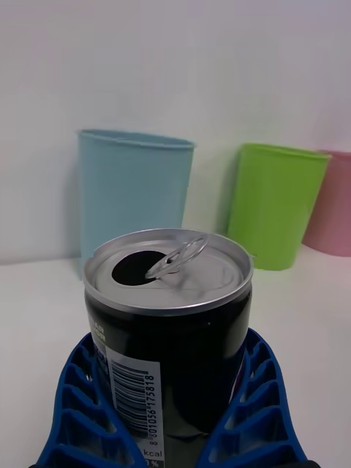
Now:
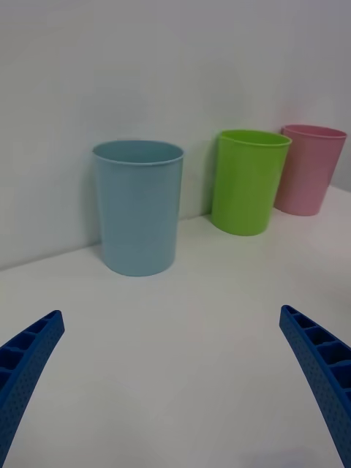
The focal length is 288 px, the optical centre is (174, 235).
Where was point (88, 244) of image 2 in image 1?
[66, 256]
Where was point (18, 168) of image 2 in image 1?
out of view
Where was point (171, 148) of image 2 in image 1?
[180, 143]
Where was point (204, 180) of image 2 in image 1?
[220, 198]
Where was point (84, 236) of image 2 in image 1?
[63, 244]
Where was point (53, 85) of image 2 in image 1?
[42, 48]
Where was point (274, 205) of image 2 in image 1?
[303, 240]
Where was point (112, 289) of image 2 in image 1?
[78, 313]
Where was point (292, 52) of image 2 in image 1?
[336, 63]
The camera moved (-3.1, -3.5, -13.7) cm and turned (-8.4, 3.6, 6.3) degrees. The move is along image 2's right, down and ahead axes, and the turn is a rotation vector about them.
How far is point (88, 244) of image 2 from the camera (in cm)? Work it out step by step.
Same point in image 1: (66, 256)
Lens distortion: small
Corrected for the turn = (66, 256) rotated by (8.4, -3.6, -6.3) degrees = (46, 227)
Shift in x = 46 - 88 = -42 px
Pixels from centre = 46 - 174 = -128 px
Depth = (focal length * move right - pixels from centre * move ahead) / shift = (288 * (-3.1) - (-128) * (-13.7)) / (-42) = (-892.8 - 1753.6) / (-42) = -2646.4 / (-42) = 63.0 cm
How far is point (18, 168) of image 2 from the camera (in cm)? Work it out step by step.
Same point in image 1: out of view, so can't triangulate
Estimated depth ~ 49.6 cm
